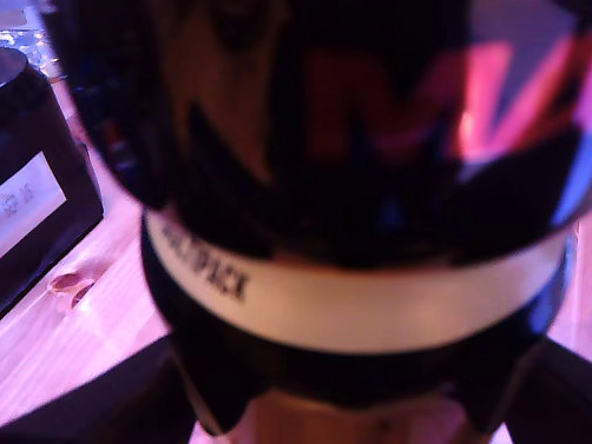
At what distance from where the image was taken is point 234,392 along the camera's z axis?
2.80 inches

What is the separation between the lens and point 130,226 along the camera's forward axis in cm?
38.2

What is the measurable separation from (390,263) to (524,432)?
2.86 inches

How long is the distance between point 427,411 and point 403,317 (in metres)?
0.017

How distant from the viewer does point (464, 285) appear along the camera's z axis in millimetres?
60

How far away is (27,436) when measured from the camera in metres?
0.074

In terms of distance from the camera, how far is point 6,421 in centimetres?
28.7

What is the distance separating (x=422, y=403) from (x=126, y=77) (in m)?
0.050

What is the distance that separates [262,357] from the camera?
63 mm

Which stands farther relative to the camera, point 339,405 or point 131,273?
point 131,273

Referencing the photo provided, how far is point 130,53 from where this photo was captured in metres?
0.049

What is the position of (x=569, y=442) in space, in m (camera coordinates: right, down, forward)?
(0.047, 0.038, 0.090)

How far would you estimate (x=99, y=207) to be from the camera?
0.385m

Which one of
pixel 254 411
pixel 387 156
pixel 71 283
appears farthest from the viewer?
pixel 71 283

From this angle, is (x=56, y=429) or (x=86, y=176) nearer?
(x=56, y=429)

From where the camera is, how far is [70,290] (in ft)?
1.131

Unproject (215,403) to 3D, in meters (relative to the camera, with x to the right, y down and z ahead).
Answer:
(-0.011, 0.025, 0.076)

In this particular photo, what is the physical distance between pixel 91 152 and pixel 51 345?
182mm

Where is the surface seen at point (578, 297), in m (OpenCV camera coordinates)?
(0.174, 0.047, 0.323)

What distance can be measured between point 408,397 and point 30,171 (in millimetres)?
311

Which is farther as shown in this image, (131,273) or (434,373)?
(131,273)

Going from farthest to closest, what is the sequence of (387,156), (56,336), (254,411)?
(56,336)
(254,411)
(387,156)
